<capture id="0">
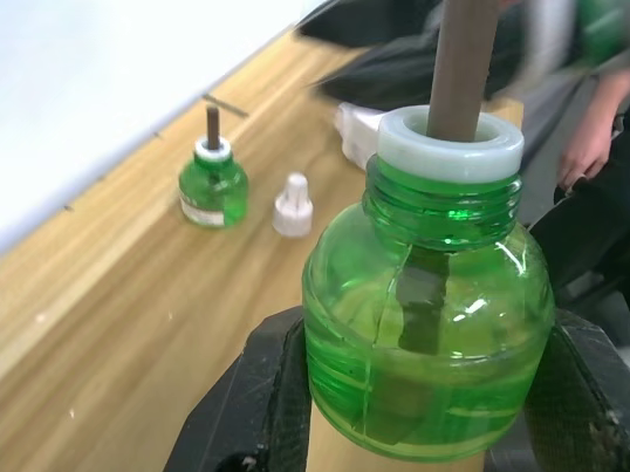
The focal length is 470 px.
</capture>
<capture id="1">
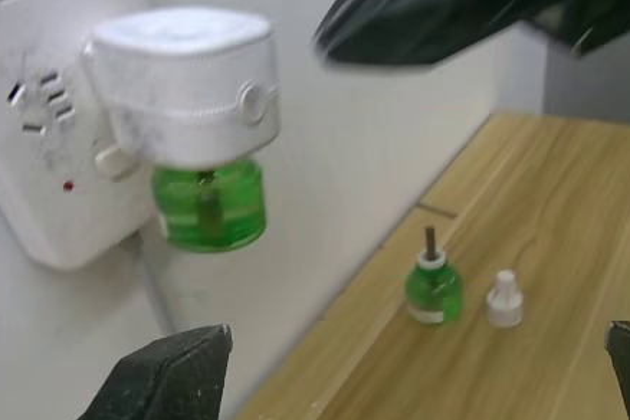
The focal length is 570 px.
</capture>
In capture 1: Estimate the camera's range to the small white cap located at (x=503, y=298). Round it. 42 centimetres
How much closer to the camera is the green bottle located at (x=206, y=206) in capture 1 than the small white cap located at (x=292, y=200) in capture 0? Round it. 10 centimetres
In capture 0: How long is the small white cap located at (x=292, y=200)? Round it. 4 centimetres
